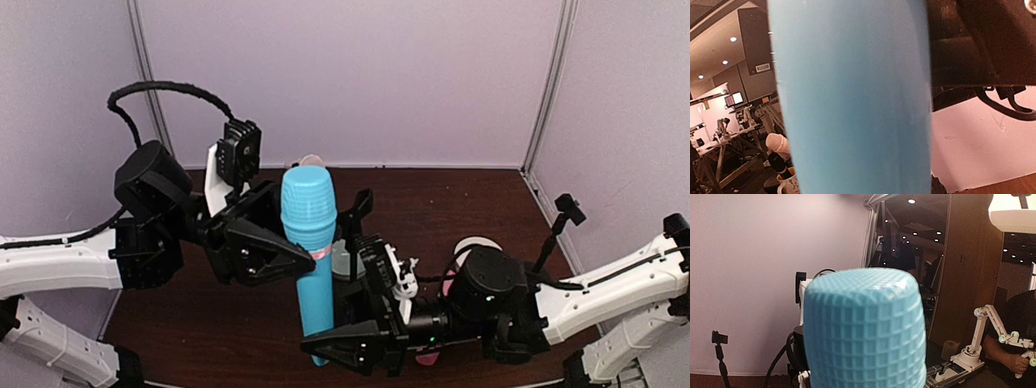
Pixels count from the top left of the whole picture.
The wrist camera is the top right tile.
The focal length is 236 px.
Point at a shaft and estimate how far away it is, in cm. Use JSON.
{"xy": [860, 140], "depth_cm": 4.3}
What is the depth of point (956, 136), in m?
0.633
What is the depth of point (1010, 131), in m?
0.600
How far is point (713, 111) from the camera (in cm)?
318.7
